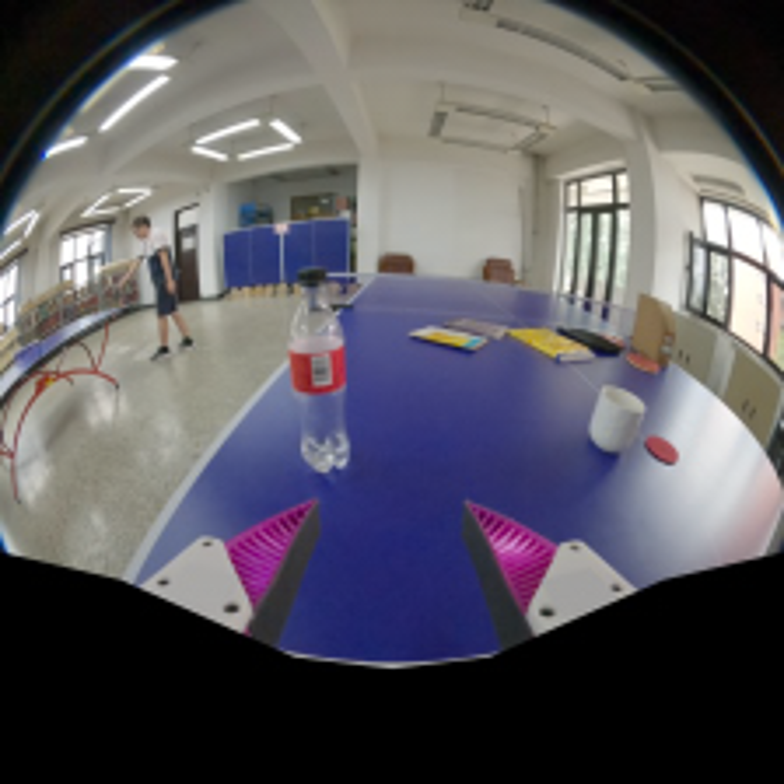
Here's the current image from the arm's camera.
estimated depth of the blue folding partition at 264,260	590 cm
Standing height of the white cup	9 cm
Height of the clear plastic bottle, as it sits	23 cm
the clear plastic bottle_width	6 cm
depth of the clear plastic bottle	30 cm
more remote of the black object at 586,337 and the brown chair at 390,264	the brown chair
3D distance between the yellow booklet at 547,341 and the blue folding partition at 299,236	614 cm
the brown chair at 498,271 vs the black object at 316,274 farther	the brown chair
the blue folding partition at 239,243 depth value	569 cm
